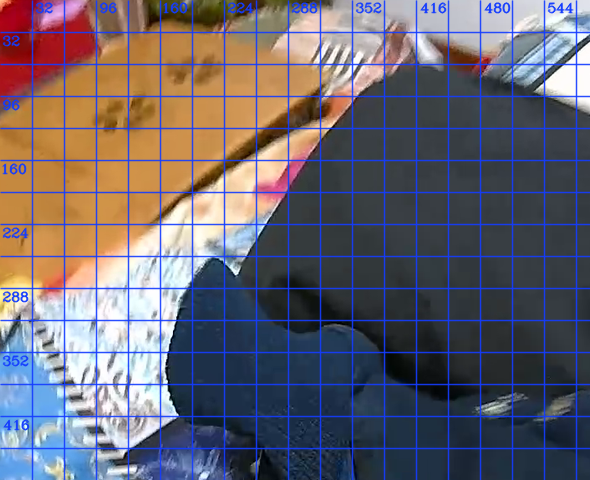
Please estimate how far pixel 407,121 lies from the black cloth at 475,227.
About 10.1 cm.
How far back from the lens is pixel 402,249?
About 22.9 cm.
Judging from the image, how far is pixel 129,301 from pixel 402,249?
About 15.3 cm.
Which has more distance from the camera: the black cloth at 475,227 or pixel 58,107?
Pixel 58,107.
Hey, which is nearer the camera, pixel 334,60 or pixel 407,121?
Pixel 407,121.
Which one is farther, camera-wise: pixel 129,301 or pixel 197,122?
Pixel 197,122.
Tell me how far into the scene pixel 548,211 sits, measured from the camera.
About 24.7 cm.
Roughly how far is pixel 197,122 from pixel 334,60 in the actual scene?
About 35.4 cm.
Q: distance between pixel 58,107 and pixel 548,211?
About 59.7 cm.
